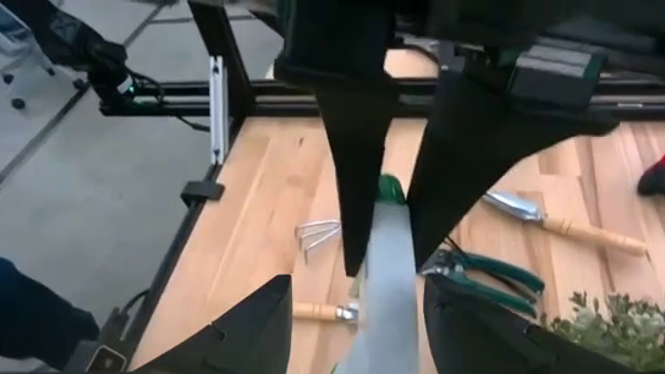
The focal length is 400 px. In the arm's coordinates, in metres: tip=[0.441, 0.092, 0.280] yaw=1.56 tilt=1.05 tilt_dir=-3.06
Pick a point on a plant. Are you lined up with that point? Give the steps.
Plant: at (653, 336)
Where the gripper would land if it went straight down: (363, 303)
Offset right in the image: about 0.128 m
Offset up in the image: about 0.019 m (as if seen from straight overhead; perspective puts the point's pixel below the landing spot)
Image right, in the arm's axes = (cos(yaw), sin(yaw)) = (cos(1.56), sin(1.56)) = (0.011, 1.000)
Image up, in the arm's axes = (-sin(yaw), cos(yaw)) = (-1.000, 0.011)
Move = offset right * image right + offset up * image up = 0.128 * (0.011, 1.000) + 0.019 * (-1.000, 0.011) = (-0.018, 0.128) m
Goal = tip + move = (0.441, 0.092) + (-0.018, 0.128) = (0.423, 0.220) m
Length of the move = sqrt((-0.018)^2 + 0.128^2) = 0.129 m
Lined up (within 0.02 m)? 0.129 >= 0.02, so no
